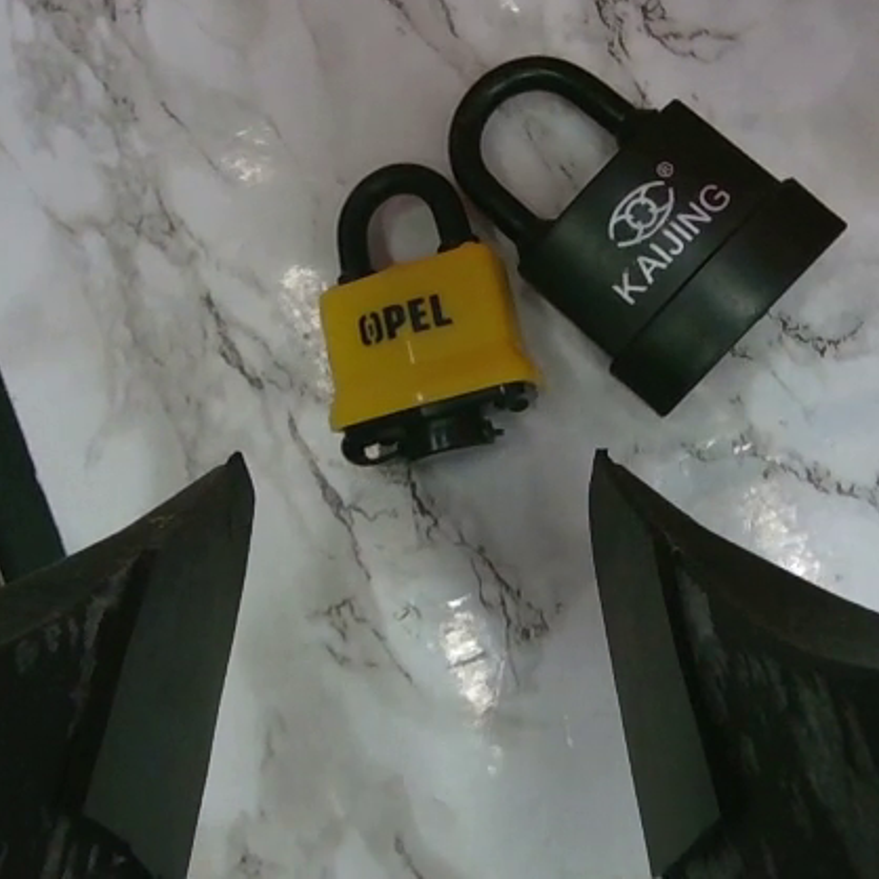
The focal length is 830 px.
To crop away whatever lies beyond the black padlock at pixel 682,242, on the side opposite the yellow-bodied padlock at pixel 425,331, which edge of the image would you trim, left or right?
right
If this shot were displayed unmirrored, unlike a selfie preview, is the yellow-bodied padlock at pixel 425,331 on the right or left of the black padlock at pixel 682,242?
left
